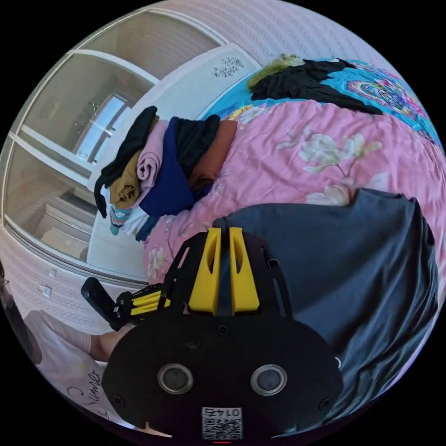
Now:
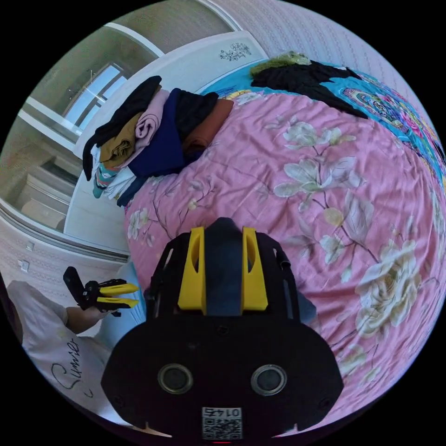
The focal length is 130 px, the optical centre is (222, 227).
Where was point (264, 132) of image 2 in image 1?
[276, 155]
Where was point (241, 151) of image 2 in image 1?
[253, 183]
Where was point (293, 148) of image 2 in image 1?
[314, 171]
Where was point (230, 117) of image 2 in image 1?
[236, 140]
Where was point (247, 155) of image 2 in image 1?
[261, 188]
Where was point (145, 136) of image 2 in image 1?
[147, 178]
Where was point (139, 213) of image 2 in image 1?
[156, 253]
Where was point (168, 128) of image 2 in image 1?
[171, 165]
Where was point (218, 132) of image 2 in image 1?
[226, 160]
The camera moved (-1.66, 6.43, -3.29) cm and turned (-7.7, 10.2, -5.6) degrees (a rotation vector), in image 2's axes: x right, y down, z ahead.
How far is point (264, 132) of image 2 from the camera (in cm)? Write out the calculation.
In image 1: (276, 155)
Lens distortion: too large to triangulate
Estimated depth ~ 28.1 cm
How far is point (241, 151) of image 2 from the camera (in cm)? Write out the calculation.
In image 1: (253, 183)
Lens distortion: too large to triangulate
Estimated depth ~ 30.0 cm
